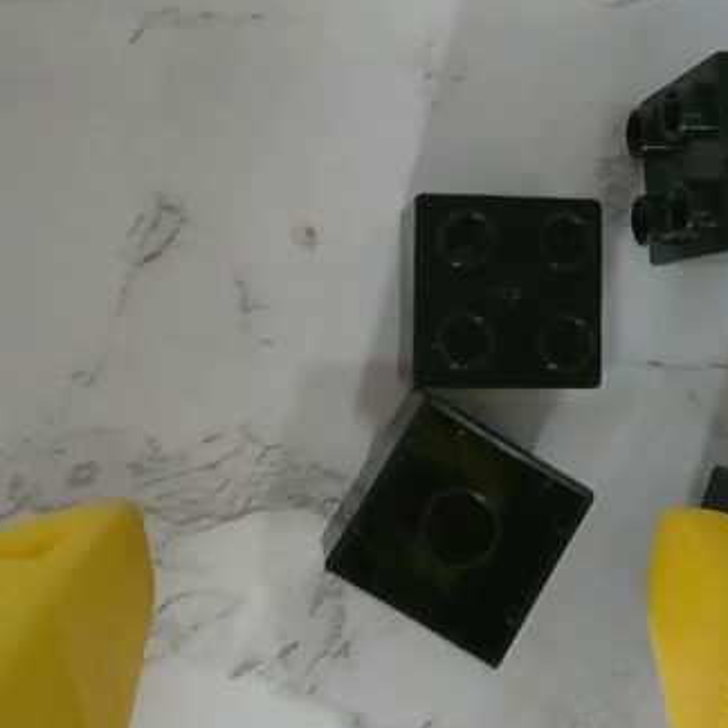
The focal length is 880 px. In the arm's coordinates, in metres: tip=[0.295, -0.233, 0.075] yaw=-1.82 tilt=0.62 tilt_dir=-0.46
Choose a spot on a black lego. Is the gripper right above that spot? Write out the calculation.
Black lego: pixel (459, 526)
Going straight down, the gripper lands at: (363, 492)
Gap right in the picture ≈ 0.016 m
Gap up in the picture ≈ -0.005 m
Picture right, in the arm's axes = (cos(yaw), sin(yaw)) = (cos(-1.82), sin(-1.82)) = (-0.247, -0.969)
Picture up, in the arm's axes = (-sin(yaw), cos(yaw)) = (0.969, -0.247)
Move = gap right × picture right + gap up × picture up = 0.016 × (-0.247, -0.969) + (-0.005) × (0.969, -0.247) = (-0.009, -0.014) m
Goal = tip + move = (0.295, -0.233) + (-0.009, -0.014) = (0.286, -0.247) m
Length of the move = √((-0.009)² + (-0.014)²) = 0.017 m
Lined up (within 0.02 m)? 0.017 < 0.02, so yes
